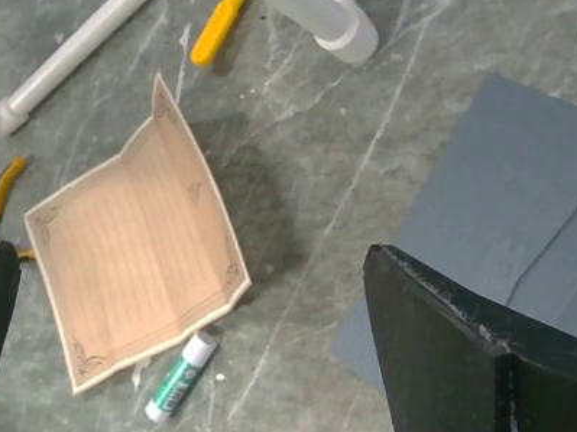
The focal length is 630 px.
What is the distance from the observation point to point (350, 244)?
46.0cm

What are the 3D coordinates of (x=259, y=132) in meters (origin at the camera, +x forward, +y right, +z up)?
(0.508, -0.025, 0.068)

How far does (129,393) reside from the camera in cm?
54.3

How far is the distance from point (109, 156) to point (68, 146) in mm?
61

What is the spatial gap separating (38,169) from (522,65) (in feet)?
1.544

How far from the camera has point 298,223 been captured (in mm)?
483

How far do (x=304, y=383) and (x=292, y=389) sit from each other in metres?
0.011

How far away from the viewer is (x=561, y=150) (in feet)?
1.317

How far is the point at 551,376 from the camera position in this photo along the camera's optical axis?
0.238 ft

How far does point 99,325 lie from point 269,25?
11.97 inches

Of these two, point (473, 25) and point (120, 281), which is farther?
point (120, 281)

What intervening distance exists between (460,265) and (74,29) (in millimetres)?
459

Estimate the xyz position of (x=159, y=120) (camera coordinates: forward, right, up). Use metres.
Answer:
(0.523, -0.110, 0.081)

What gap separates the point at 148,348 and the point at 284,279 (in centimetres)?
14.1

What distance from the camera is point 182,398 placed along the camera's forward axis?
51.5cm

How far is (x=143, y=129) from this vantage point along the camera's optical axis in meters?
0.550

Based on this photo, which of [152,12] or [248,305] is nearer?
[248,305]

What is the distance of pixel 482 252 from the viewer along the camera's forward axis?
1.367 feet

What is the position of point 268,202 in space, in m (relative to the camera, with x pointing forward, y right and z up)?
(0.497, -0.017, 0.011)

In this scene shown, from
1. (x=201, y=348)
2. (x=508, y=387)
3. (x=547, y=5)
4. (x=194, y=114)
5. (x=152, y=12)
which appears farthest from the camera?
(x=152, y=12)

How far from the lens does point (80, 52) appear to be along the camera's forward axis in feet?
1.972

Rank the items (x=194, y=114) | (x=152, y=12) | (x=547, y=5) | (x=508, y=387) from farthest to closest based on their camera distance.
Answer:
(x=152, y=12), (x=194, y=114), (x=547, y=5), (x=508, y=387)

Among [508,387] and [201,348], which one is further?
[201,348]
